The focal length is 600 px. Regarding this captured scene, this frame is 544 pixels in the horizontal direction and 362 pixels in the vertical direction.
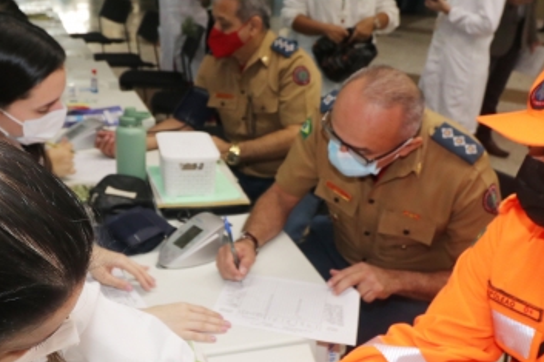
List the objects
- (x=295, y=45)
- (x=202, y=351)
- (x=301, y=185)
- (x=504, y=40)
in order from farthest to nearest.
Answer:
(x=504, y=40)
(x=295, y=45)
(x=301, y=185)
(x=202, y=351)

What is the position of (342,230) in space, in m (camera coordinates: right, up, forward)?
(0.24, -0.16, 2.02)

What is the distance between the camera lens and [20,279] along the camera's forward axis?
0.68 meters

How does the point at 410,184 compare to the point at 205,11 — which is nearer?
the point at 410,184

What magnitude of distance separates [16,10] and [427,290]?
205 centimetres

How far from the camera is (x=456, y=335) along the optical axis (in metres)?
1.28

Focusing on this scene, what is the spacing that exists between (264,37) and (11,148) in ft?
6.62

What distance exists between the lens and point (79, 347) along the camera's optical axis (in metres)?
1.11

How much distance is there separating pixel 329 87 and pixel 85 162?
1.94m

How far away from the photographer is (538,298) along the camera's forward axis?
117 centimetres

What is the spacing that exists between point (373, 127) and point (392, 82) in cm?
13

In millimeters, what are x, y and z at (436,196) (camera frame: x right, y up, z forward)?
(481, -45, 1769)

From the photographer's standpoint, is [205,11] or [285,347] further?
[205,11]

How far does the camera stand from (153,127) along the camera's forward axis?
8.83ft

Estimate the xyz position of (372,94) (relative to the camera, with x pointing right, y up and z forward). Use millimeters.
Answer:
(266, 230, 1598)

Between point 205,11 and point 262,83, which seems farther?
point 205,11

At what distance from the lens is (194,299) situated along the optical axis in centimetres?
147

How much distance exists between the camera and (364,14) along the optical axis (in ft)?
12.1

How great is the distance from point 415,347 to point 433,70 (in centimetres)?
292

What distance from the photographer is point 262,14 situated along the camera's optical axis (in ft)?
8.47

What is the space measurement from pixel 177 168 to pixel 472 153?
872 millimetres

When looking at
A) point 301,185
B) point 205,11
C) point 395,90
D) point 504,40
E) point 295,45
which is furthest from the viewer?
point 205,11

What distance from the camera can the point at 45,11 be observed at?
5.56 m
